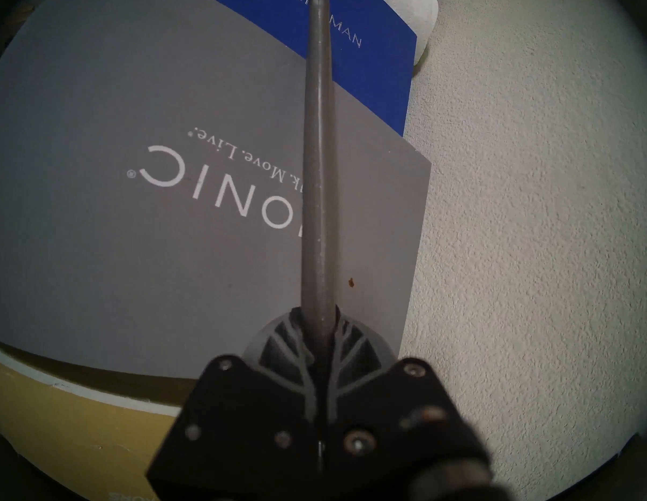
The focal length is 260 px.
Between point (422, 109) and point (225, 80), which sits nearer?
point (225, 80)

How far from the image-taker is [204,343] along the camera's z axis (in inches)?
4.42

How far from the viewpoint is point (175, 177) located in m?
0.104

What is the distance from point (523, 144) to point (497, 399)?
0.203 metres

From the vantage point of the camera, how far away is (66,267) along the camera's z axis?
0.078m

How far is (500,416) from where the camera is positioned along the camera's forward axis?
0.160 meters

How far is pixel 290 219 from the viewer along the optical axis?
137 millimetres

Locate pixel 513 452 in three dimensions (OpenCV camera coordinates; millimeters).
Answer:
(130, 138, 143)

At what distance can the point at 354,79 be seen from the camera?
0.674ft

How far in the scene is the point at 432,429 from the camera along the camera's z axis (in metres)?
0.054

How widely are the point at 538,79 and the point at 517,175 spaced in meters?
0.100

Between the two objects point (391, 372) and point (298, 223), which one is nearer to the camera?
point (391, 372)

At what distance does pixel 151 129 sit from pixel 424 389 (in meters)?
0.135

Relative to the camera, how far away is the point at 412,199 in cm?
20.5

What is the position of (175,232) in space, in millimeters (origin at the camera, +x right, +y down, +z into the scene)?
(-62, -7, 104)

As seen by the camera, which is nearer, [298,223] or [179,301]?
[179,301]

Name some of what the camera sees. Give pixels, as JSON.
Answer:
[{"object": "bar", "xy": [318, 167]}]

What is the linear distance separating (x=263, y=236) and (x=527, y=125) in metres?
0.239
